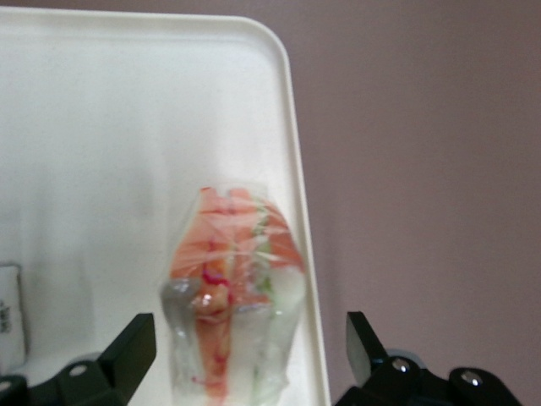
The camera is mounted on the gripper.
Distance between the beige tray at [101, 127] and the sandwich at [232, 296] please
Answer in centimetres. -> About 14.1 centimetres.
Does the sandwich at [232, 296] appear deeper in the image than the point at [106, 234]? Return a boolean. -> False
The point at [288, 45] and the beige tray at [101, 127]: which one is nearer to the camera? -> The beige tray at [101, 127].
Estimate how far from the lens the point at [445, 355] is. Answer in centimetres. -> About 22.9 centimetres.
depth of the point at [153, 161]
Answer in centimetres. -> About 20.4 centimetres.
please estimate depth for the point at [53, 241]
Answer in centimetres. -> About 18.6 centimetres.
